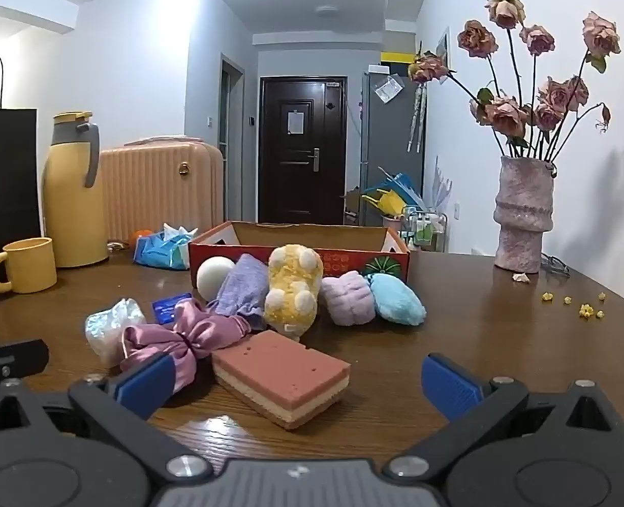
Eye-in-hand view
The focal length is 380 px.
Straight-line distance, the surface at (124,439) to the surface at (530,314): 56.8 centimeters.
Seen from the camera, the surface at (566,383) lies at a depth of 30.5 centimeters.
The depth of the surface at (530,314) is 49.3 centimeters.
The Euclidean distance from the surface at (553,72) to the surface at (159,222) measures 114.5 centimeters.
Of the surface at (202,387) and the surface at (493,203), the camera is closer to the surface at (202,387).
